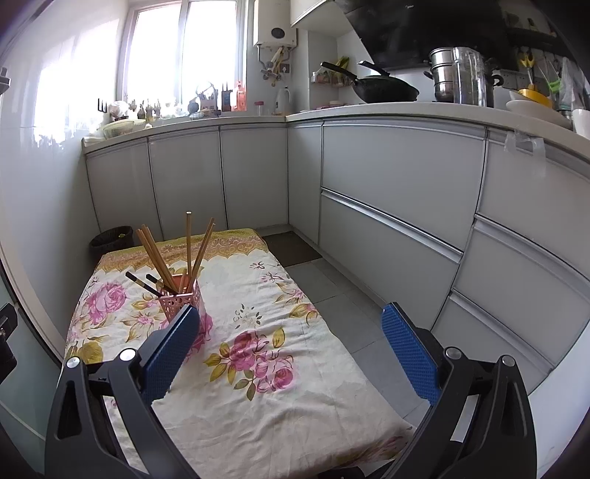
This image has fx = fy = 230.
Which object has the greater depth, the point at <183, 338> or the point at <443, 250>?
The point at <443, 250>
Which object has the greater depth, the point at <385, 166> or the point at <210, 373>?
The point at <385, 166>
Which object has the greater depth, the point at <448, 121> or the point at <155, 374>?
The point at <448, 121>
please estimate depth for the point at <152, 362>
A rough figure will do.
63mm
